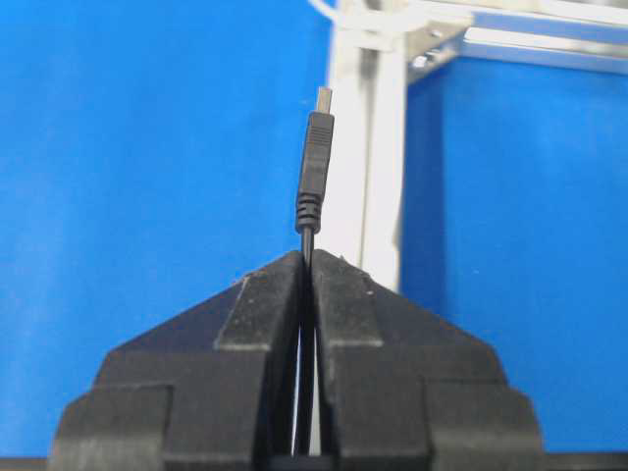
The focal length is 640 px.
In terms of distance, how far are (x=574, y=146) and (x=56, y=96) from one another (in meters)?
0.220

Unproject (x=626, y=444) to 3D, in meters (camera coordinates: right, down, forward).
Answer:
(0.107, 0.068, 0.215)

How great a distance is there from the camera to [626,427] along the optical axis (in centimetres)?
21.7

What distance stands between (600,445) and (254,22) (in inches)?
8.84

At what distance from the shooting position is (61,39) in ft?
0.925

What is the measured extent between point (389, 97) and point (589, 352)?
119 millimetres

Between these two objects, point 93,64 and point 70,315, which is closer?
point 70,315

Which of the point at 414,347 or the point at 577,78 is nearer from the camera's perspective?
the point at 414,347

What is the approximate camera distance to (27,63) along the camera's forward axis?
27.4 cm

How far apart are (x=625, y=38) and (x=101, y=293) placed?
0.789 ft

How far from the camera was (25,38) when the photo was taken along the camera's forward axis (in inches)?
11.06

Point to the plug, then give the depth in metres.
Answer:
[316,166], 0.148 metres

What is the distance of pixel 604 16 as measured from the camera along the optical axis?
0.880 feet

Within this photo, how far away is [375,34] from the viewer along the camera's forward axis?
250 mm

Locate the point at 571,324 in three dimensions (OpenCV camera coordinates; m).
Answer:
(0.096, 0.029, 0.233)

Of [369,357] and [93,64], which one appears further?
[93,64]

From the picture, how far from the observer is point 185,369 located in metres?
0.087

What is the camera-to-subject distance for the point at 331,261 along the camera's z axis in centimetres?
14.2
